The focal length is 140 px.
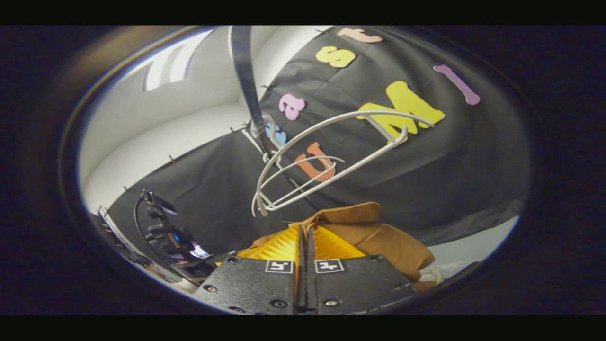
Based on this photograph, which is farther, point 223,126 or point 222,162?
point 223,126

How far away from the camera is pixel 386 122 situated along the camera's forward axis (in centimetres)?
50.6

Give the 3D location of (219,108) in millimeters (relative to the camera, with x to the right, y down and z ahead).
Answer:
(-1096, -1085, 1355)

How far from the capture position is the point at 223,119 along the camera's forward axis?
139.5 cm

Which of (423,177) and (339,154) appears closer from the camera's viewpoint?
(423,177)

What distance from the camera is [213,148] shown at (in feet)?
3.383

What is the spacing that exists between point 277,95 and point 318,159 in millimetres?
581

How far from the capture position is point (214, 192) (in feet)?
3.388

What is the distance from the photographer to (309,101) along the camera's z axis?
684 mm

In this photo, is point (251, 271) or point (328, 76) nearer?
point (251, 271)

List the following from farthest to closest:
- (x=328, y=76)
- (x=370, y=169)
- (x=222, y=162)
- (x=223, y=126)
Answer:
(x=223, y=126)
(x=222, y=162)
(x=370, y=169)
(x=328, y=76)

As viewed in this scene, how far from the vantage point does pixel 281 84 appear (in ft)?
2.264

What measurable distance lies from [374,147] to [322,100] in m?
0.389

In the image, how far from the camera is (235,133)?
1.002 m

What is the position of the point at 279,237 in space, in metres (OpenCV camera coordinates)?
(-0.021, 0.056, 0.116)

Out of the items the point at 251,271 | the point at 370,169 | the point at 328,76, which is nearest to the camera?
the point at 251,271

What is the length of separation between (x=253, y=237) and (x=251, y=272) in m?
1.289

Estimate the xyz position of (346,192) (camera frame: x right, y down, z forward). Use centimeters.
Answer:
(27.6, 7.4, 89.4)

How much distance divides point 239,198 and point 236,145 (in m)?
0.515

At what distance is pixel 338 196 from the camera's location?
3.033ft

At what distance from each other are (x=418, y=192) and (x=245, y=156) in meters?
1.197

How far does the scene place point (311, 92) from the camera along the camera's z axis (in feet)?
2.066

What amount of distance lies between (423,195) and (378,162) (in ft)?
1.186
